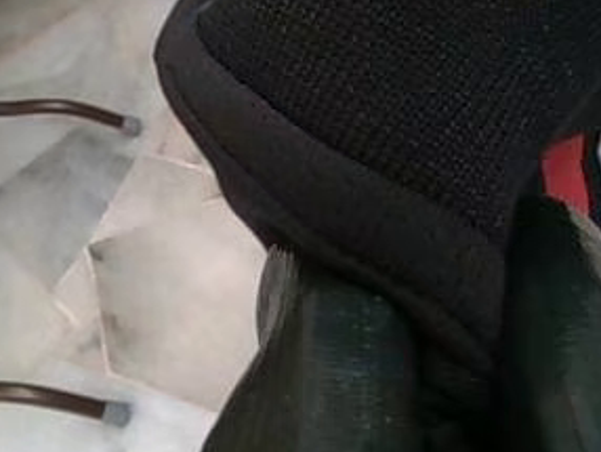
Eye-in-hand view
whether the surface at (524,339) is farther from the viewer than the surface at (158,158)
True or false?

False.

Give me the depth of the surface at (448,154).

The distance between the lens and the surface at (448,154) is 6.9 centimetres.

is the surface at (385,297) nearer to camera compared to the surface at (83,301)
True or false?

True.

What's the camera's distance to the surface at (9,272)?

The surface at (9,272) lies at roughly 113.7 centimetres from the camera.

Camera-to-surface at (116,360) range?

The surface at (116,360) appears at a camera distance of 100.9 centimetres.

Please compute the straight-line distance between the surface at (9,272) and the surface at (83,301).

As the crow flies, the surface at (9,272) to the surface at (83,301) is 13.0 centimetres.

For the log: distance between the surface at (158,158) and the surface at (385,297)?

From the surface at (158,158) to the surface at (385,297) it is 115.3 centimetres.

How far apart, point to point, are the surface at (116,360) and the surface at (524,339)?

Between the surface at (116,360) and the surface at (524,339), the distance is 98.3 centimetres.

